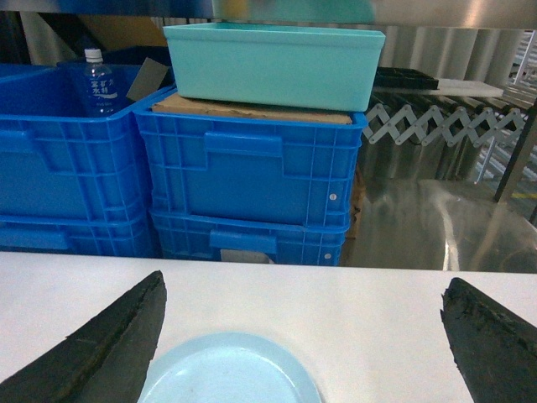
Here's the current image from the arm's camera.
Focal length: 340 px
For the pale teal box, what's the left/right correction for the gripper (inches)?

Left 0.6 in

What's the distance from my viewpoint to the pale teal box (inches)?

18.7 in

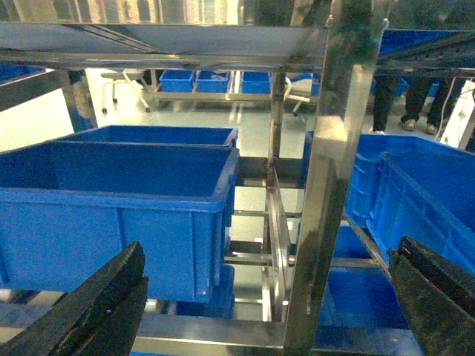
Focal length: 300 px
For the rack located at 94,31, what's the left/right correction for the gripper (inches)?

Left 5.7 in

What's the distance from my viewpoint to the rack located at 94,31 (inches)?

10.8 in

